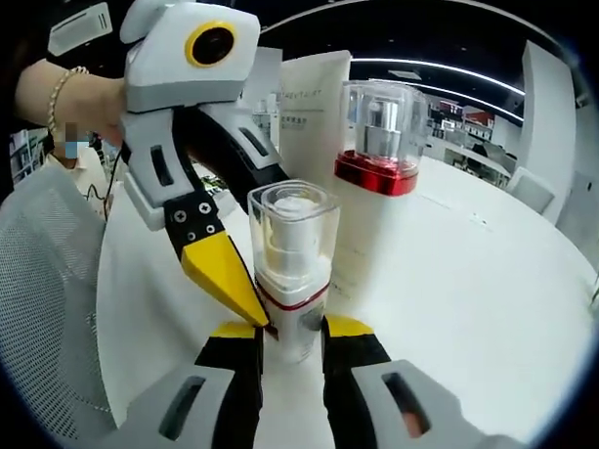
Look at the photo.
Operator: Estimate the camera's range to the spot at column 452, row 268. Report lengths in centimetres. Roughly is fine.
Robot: 21 centimetres
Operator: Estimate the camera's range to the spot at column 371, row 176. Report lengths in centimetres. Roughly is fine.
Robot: 8 centimetres
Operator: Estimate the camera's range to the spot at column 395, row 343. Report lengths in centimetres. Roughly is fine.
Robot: 14 centimetres
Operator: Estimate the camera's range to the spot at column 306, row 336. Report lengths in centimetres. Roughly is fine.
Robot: 10 centimetres
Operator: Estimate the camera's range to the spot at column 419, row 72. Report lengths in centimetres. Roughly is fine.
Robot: 358 centimetres
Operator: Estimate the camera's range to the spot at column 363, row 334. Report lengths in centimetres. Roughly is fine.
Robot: 8 centimetres
